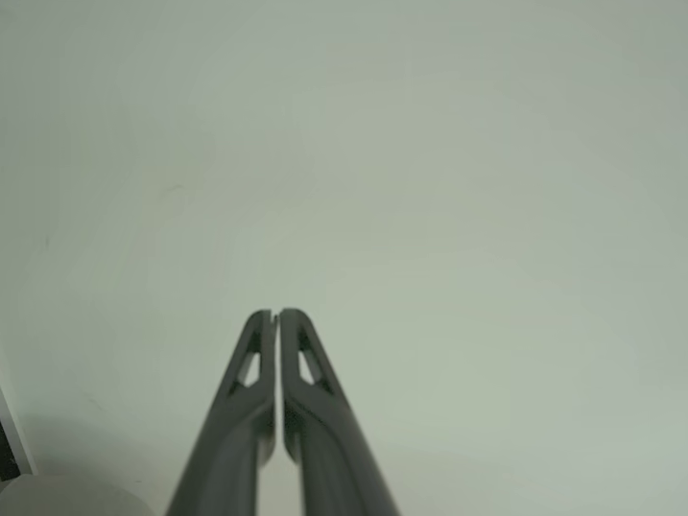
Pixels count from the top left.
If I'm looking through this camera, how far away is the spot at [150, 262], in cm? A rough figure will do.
61 centimetres
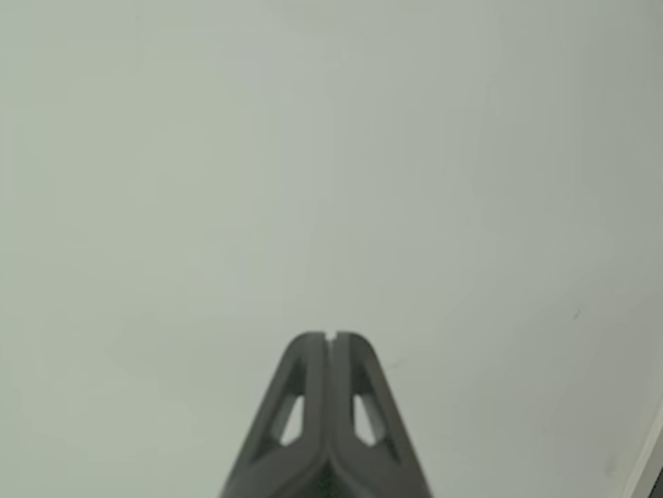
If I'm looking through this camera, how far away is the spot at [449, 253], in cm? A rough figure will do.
63 centimetres
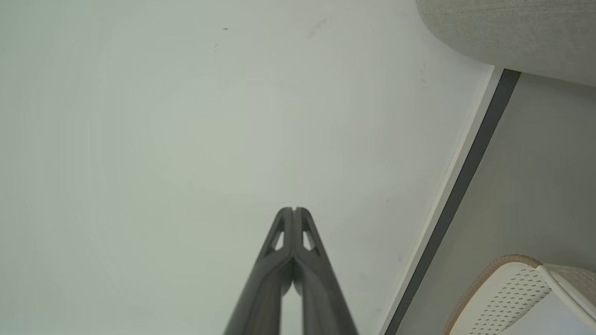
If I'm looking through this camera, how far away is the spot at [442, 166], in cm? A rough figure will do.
64 centimetres
